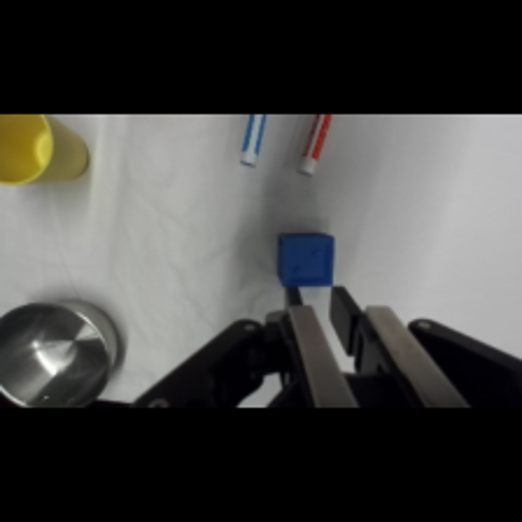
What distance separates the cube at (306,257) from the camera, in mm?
303 mm
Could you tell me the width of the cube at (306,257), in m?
0.059 m
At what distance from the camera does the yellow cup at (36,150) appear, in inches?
12.2 in
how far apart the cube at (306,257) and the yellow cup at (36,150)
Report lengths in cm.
31.8 cm
